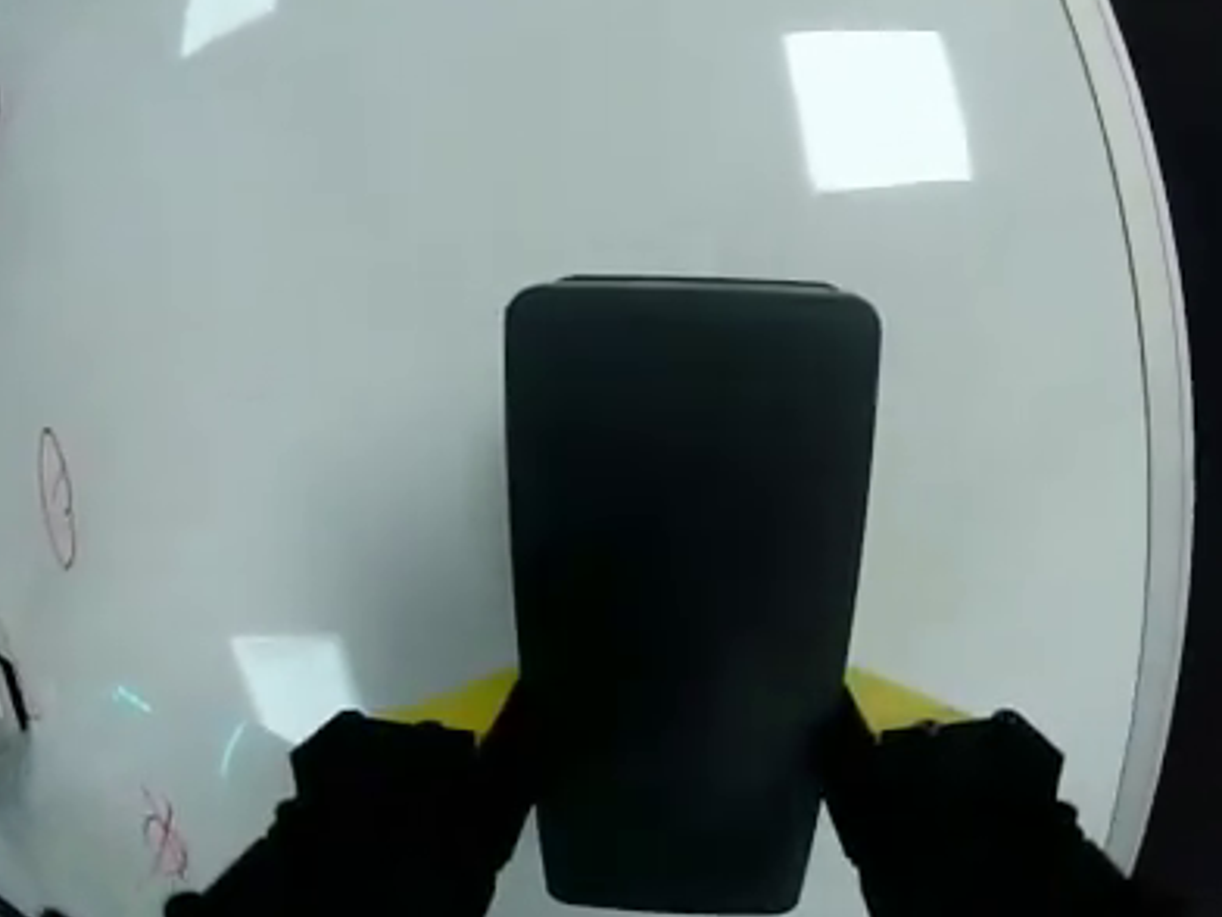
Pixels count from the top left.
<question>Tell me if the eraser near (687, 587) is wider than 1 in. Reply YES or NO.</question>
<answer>YES</answer>
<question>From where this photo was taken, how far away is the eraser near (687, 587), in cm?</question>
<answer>The camera is 9.2 cm from the eraser near (687, 587).</answer>
